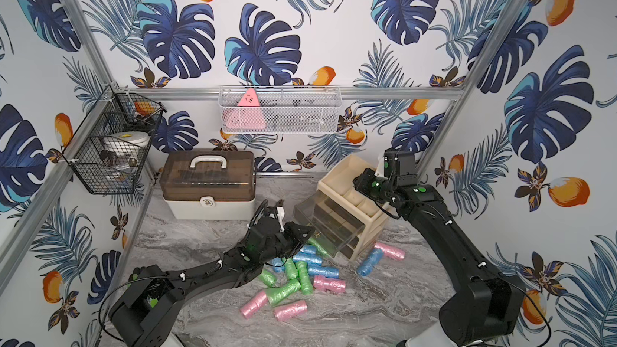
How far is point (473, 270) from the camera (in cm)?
45.8
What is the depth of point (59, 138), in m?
0.721
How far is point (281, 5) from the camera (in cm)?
76.9
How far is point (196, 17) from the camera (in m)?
0.791
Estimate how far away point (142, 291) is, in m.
0.464
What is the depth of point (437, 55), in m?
0.872
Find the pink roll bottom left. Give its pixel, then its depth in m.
(254, 304), 0.860 m
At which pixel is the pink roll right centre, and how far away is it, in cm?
(336, 286), 88.7 cm
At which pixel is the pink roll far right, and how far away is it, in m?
(392, 252), 0.968 m
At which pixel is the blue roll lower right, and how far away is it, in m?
(313, 270), 0.918 m
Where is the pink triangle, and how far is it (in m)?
(247, 114), 0.909 m
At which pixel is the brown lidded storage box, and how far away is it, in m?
(193, 187), 0.975 m
